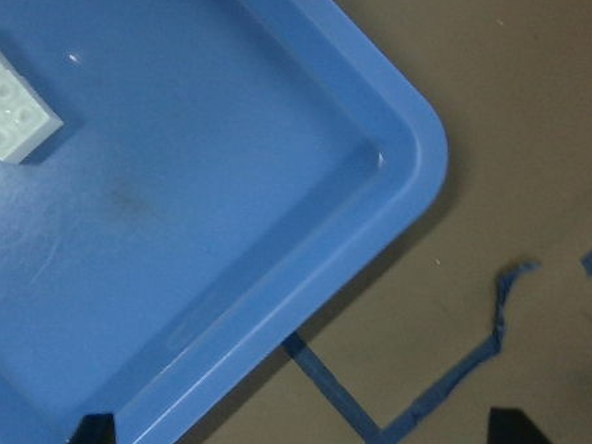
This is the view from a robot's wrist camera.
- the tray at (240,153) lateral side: Left.
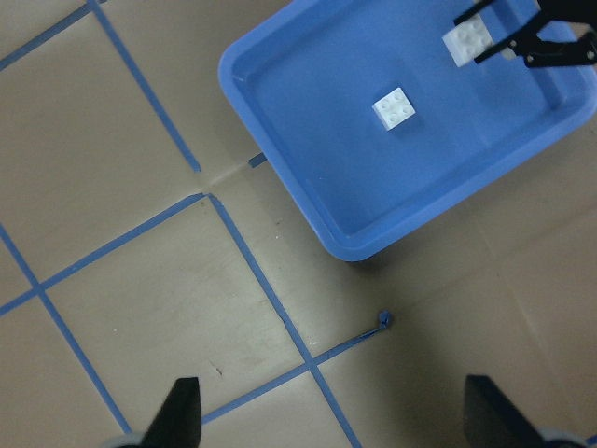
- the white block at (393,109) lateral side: Right.
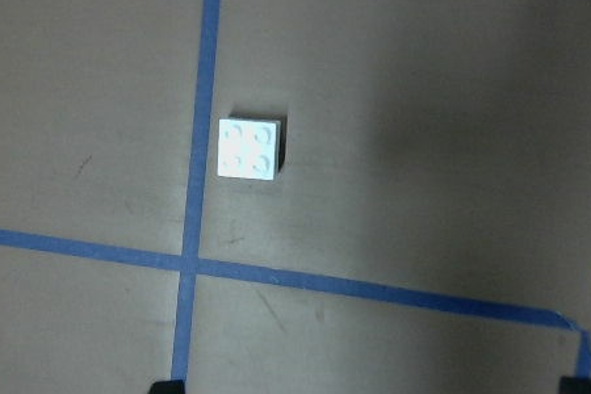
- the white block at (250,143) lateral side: Left.
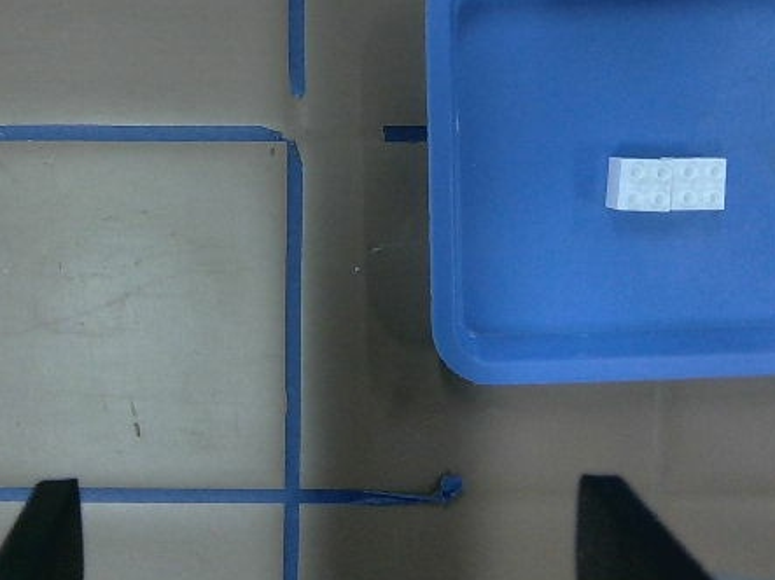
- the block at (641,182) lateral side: Right.
